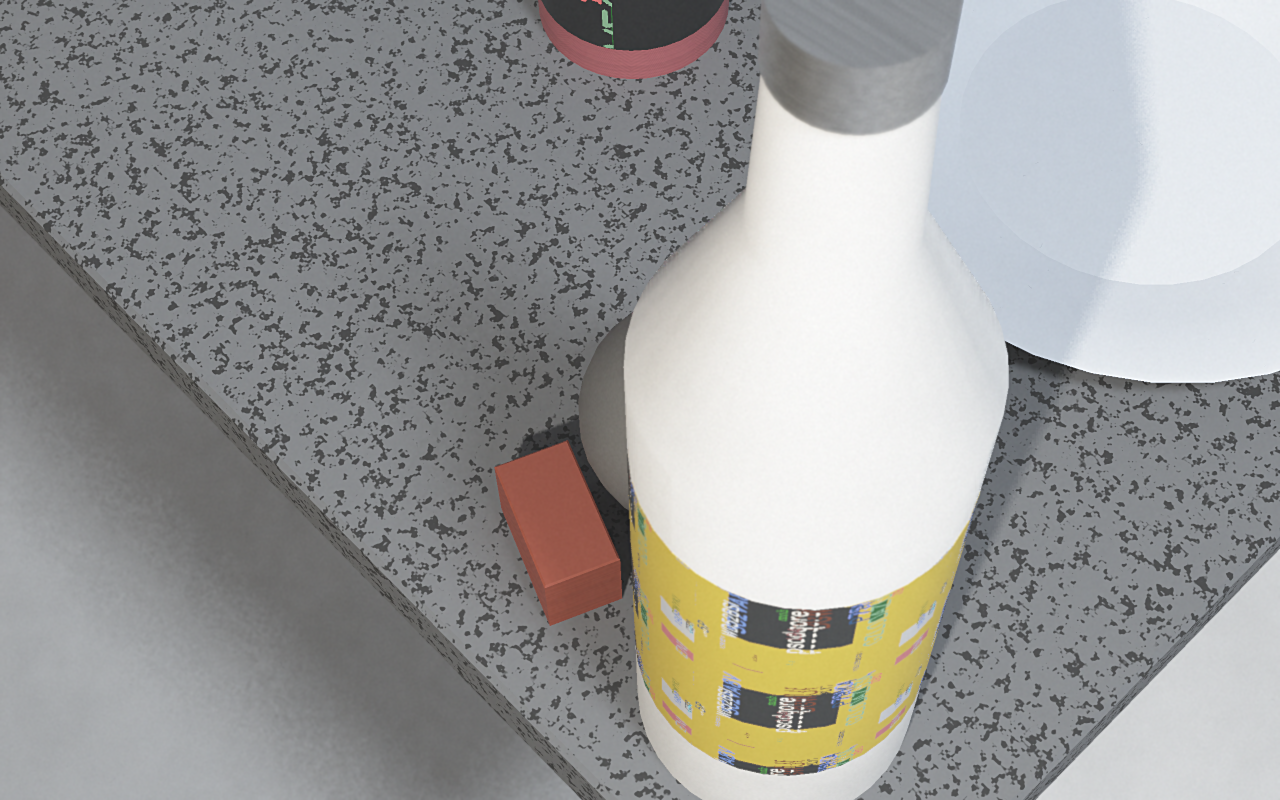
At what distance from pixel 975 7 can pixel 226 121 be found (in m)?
0.245

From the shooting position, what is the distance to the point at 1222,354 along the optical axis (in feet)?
1.976

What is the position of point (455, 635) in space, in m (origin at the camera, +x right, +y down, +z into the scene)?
(-0.052, 0.066, 0.583)

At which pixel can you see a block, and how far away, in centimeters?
(559,532), 56.6 centimeters

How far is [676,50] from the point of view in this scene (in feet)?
2.179

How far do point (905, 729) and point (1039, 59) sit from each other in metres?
0.237

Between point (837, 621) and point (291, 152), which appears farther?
point (291, 152)

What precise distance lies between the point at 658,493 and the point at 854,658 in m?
0.070

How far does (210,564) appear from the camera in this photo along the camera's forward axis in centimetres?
133.3

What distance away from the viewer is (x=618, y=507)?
60.1 centimetres

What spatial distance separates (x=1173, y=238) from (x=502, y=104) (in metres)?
0.215

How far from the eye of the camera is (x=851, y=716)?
1.605 ft

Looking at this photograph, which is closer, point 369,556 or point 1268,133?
point 369,556

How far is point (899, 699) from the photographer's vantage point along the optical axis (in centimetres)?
50.3

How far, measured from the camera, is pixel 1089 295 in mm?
622

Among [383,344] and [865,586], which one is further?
[383,344]

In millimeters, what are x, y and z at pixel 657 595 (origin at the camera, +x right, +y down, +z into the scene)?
(4, 44, 462)

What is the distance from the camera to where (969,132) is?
656mm
